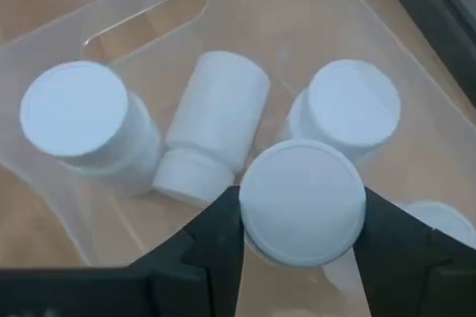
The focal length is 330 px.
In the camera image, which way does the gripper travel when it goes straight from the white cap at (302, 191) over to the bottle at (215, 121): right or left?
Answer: Left
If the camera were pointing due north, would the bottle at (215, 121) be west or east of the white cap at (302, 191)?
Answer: West
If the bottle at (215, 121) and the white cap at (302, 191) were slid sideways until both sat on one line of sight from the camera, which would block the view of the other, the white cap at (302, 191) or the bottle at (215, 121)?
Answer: The white cap
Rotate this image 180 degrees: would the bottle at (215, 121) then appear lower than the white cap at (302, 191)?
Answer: Yes
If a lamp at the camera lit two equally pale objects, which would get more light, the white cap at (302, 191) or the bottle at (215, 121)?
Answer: The white cap
